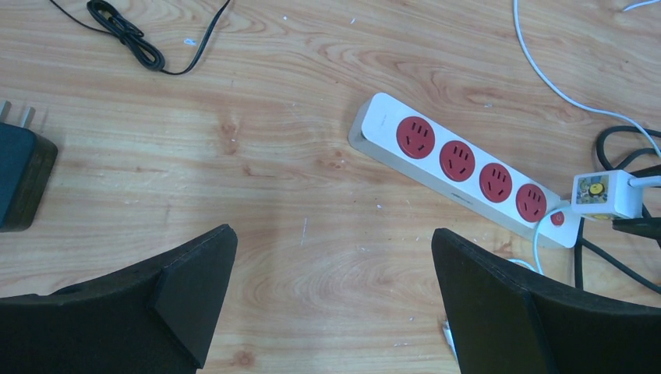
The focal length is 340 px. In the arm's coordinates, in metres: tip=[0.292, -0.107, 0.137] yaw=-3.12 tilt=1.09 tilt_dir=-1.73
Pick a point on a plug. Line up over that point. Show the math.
Plug: pixel (600, 195)
Going straight down, the gripper lands at: (285, 241)
Gap right in the image ≈ 0.212 m
Gap up in the image ≈ 0.036 m
Image right, in the arm's axes = (cos(yaw), sin(yaw)) = (cos(-3.12), sin(-3.12)) = (-1.000, -0.022)
Image up, in the arm's axes = (-sin(yaw), cos(yaw)) = (0.022, -1.000)
Move = gap right × image right + gap up × image up = 0.212 × (-1.000, -0.022) + 0.036 × (0.022, -1.000) = (-0.211, -0.041) m
New position = tip + move = (0.292, -0.107) + (-0.211, -0.041) = (0.081, -0.148) m
Length of the move = √((-0.211)² + (-0.041)²) = 0.215 m
Lined up to begin with (within 0.02 m)? 0.215 ≥ 0.02, so no
